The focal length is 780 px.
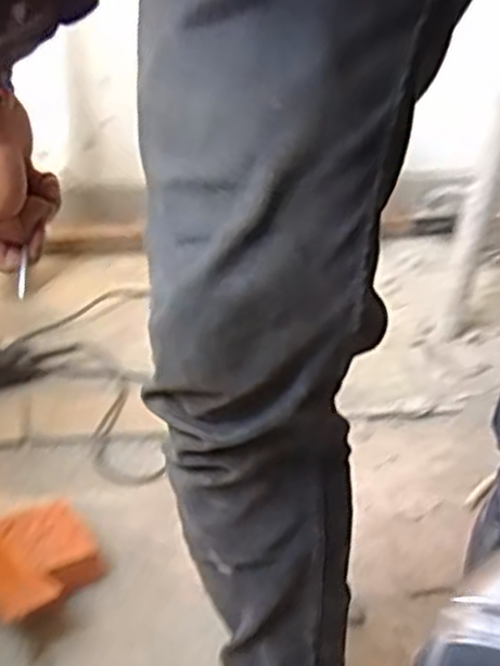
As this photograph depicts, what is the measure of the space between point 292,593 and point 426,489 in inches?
21.99

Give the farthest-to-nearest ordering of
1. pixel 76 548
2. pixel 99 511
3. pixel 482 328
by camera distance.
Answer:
1. pixel 482 328
2. pixel 99 511
3. pixel 76 548

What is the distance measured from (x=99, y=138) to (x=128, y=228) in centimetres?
18.4

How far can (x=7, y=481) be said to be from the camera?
95.4 cm

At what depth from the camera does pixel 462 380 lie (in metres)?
1.271

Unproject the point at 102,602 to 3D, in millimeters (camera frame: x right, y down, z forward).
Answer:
(-158, 288, 786)

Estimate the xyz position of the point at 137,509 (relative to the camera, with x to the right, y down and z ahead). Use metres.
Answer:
(-0.139, 0.216, 0.927)

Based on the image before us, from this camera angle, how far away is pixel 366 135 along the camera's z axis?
385mm

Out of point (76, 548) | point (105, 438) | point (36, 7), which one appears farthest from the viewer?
point (105, 438)

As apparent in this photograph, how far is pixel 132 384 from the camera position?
1160 mm

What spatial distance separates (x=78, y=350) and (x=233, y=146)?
0.914m

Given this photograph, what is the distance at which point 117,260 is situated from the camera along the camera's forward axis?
1.642 metres

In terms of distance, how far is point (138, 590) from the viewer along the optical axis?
0.806 metres

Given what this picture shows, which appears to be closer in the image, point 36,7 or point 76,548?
point 36,7

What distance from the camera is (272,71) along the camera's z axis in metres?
0.360

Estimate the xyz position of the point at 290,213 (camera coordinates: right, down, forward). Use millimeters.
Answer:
(16, -50, 364)

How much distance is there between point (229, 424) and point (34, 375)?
2.711ft

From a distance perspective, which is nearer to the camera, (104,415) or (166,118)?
(166,118)

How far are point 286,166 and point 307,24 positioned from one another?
56 millimetres

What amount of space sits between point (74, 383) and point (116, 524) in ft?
1.079

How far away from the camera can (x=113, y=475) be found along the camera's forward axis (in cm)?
100.0

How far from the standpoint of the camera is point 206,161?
0.364 m

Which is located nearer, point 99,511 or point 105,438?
point 99,511
